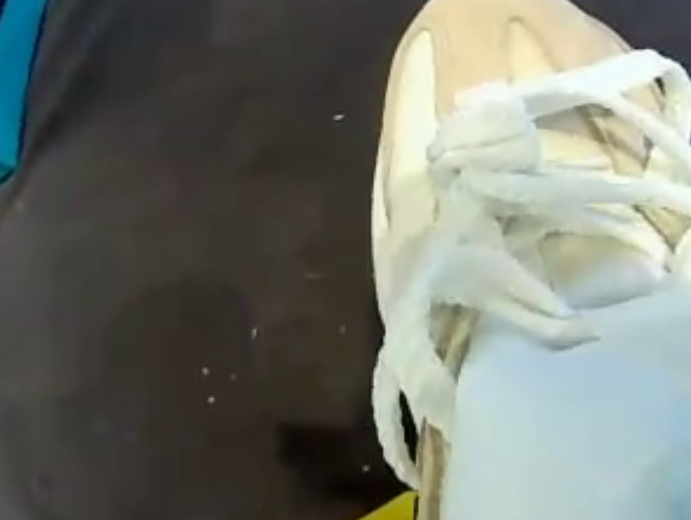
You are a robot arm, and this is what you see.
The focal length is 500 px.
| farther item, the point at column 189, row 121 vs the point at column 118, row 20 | The point at column 118, row 20. |
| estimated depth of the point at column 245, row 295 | 19.1cm. |
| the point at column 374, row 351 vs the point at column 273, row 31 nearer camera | The point at column 374, row 351. |
